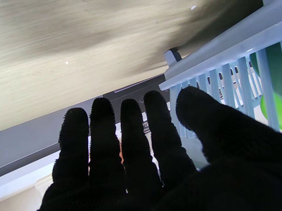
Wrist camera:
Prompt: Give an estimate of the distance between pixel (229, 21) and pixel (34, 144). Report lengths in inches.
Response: 22.5

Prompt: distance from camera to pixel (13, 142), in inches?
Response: 17.6

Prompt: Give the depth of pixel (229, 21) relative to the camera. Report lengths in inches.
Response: 10.9

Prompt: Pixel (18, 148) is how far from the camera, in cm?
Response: 45.4

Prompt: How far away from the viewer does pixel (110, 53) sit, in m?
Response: 0.209

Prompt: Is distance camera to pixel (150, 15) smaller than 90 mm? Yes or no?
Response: No

